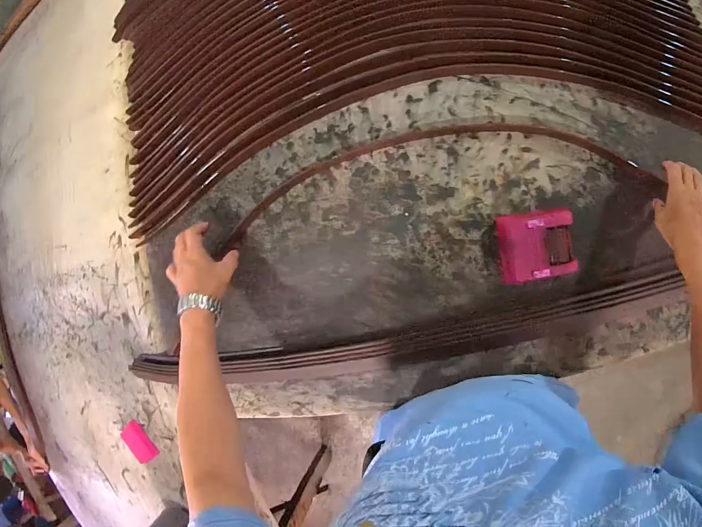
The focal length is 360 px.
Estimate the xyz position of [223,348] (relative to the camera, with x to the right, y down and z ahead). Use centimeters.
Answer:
(-22.7, 14.7, 59.2)

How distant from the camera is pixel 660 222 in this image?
36.3cm

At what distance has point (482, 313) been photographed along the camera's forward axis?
50.9 cm

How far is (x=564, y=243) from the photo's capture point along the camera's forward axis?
0.452m

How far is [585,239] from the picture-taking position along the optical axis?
1.518ft

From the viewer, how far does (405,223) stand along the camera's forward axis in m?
0.526

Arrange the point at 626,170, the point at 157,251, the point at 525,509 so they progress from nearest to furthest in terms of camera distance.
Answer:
1. the point at 525,509
2. the point at 626,170
3. the point at 157,251

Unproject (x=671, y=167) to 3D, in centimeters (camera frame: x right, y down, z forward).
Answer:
(45.7, -14.1, 35.1)

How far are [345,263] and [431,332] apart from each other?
16.7cm

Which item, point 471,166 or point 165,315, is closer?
point 471,166

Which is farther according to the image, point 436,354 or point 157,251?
point 157,251

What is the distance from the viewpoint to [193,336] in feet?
1.402

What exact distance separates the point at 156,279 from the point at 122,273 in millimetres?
109

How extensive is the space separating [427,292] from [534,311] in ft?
0.562

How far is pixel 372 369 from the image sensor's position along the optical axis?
0.553 meters

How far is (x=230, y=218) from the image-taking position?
1.876 ft

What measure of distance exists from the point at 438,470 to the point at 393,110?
18.91 inches

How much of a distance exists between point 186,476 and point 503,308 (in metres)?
0.485

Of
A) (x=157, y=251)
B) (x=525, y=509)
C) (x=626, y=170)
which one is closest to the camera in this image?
(x=525, y=509)

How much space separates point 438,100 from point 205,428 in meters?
0.542

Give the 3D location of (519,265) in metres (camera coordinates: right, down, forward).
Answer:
(0.236, 0.003, 0.468)

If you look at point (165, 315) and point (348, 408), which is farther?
point (165, 315)

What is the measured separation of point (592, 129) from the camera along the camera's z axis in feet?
1.440
